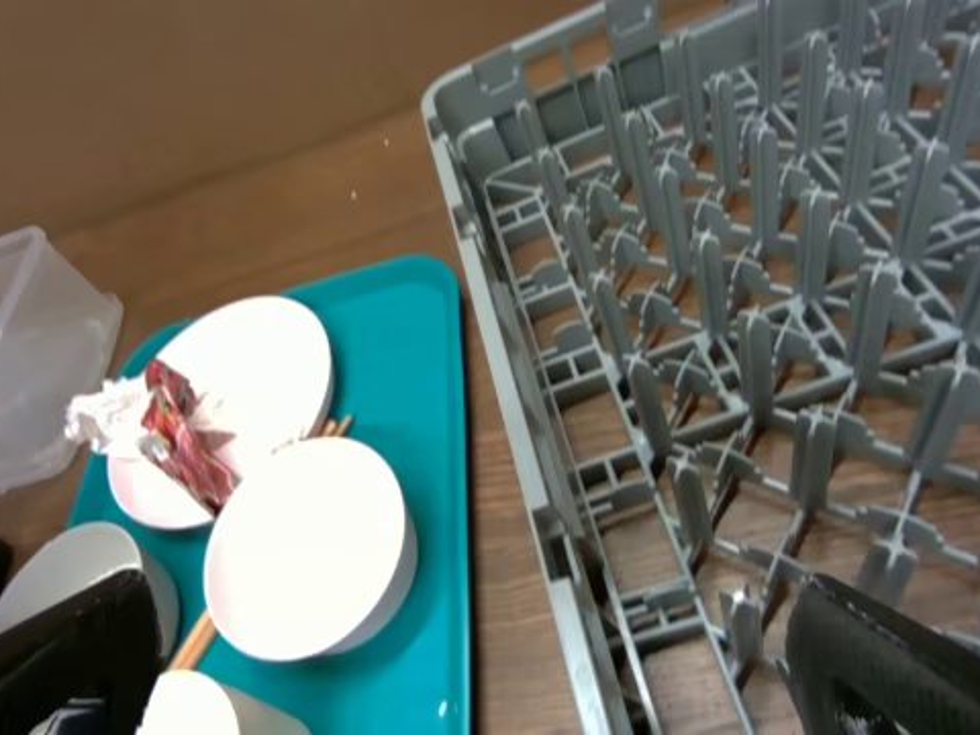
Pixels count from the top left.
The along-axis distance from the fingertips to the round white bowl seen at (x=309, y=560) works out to 0.229 m.
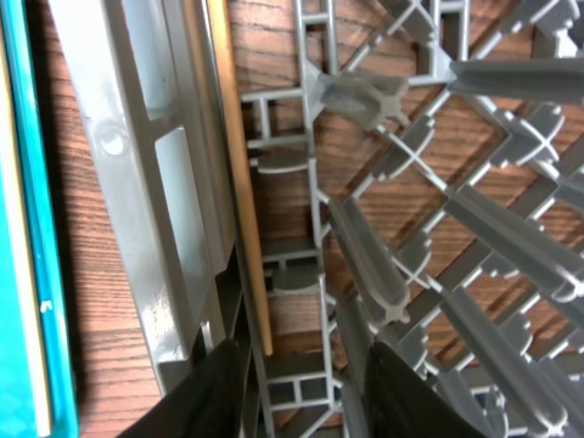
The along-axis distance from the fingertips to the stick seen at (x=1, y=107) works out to 0.090 m.
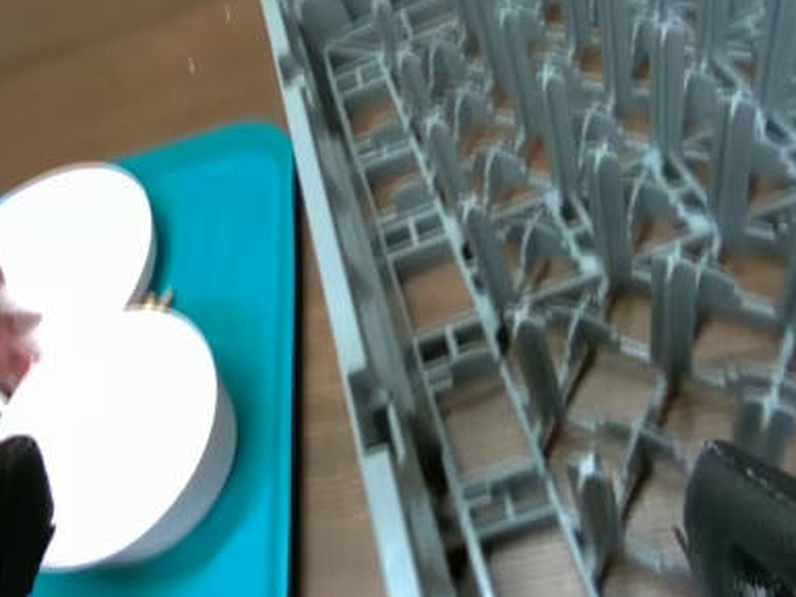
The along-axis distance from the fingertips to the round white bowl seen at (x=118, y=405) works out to 0.205 m.
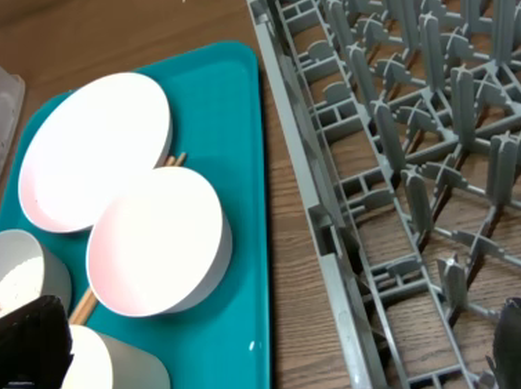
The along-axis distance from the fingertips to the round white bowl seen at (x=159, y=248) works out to 0.240 m.
